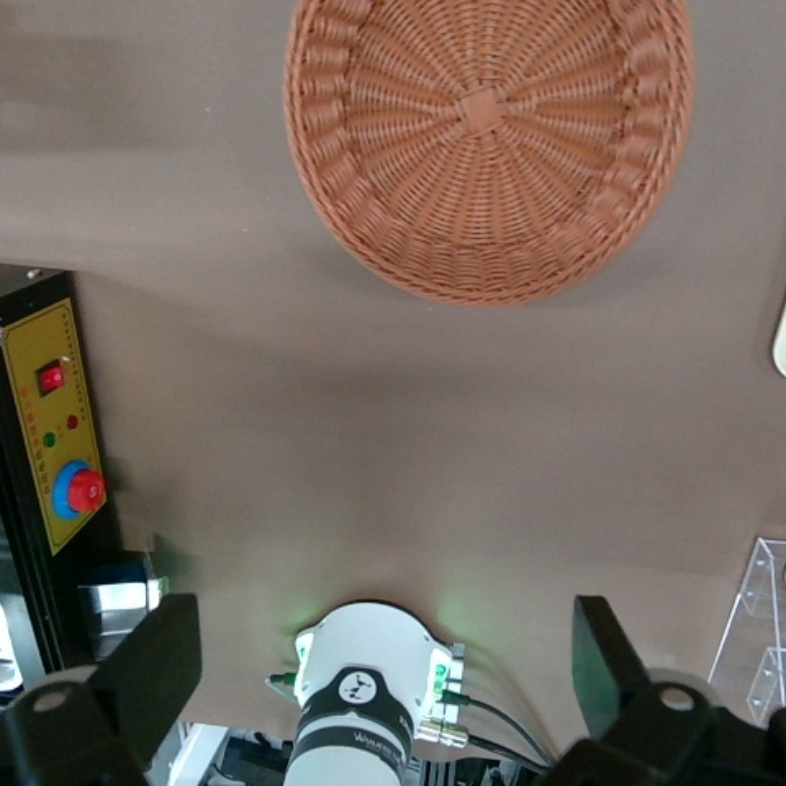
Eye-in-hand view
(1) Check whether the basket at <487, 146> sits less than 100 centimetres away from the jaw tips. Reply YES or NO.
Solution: YES
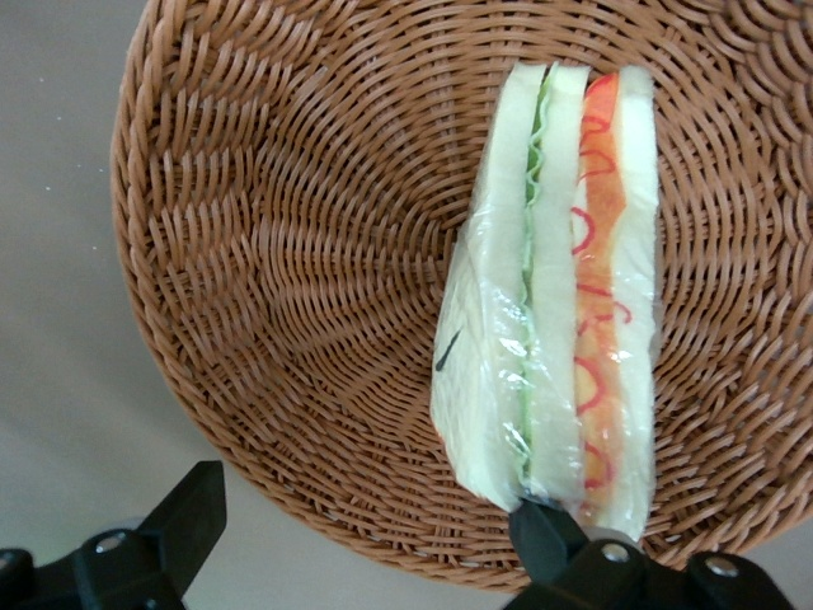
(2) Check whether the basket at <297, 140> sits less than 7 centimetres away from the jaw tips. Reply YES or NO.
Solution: NO
